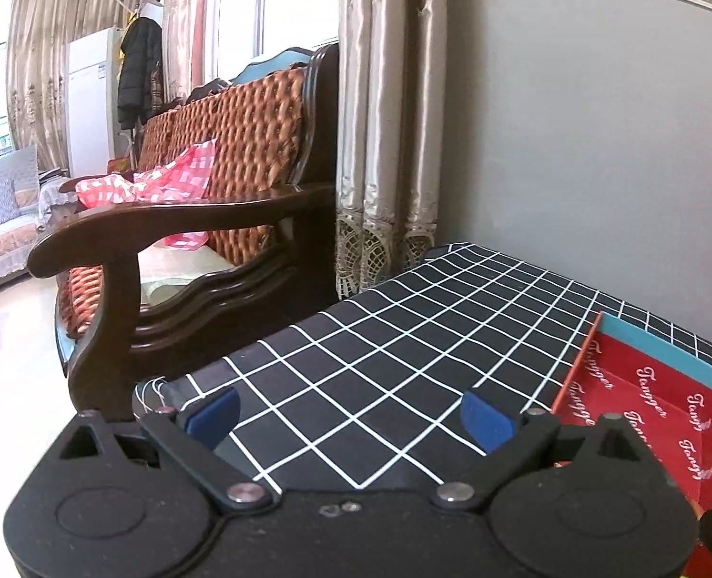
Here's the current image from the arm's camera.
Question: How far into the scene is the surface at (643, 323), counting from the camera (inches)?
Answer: 14.7

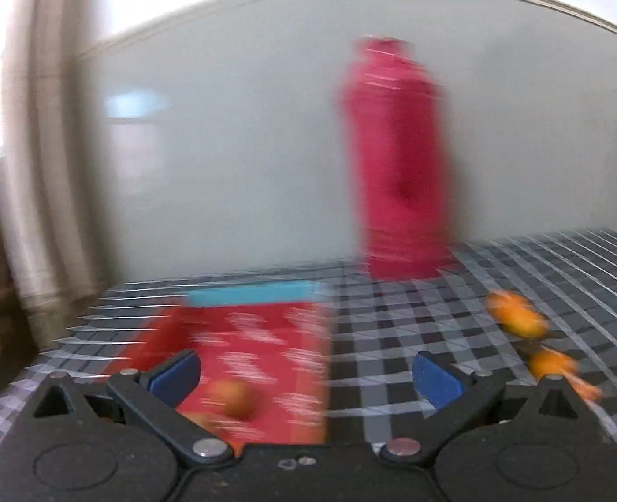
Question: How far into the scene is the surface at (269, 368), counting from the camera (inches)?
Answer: 12.0

